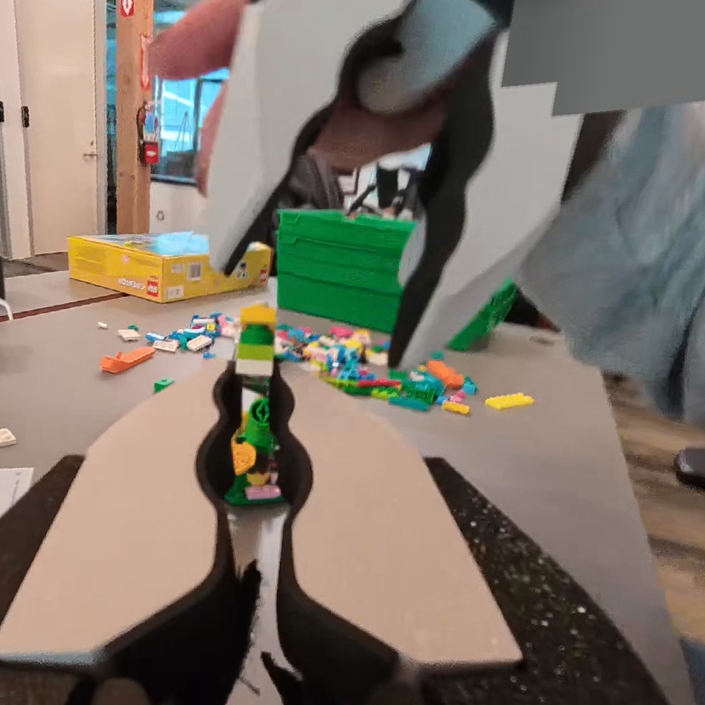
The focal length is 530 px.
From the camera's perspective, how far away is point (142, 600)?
0.06 metres

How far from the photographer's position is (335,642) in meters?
0.07

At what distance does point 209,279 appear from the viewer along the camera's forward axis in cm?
76.3

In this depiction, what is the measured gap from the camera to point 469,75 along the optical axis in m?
0.15

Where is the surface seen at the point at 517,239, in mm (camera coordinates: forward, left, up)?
(139, -36, 26)

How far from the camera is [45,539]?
0.07 metres

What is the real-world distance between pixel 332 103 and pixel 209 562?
0.333 ft

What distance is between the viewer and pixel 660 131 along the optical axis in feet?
0.84

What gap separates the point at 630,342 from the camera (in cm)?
31.9

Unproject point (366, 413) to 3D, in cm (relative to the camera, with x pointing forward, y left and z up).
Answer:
(11.0, -0.1, -1.3)

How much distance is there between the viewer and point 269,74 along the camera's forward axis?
4.70 inches

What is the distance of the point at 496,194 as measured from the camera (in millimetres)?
138

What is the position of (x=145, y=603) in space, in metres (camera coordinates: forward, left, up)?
(0.062, 0.027, -0.033)

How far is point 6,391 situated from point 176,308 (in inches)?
12.92
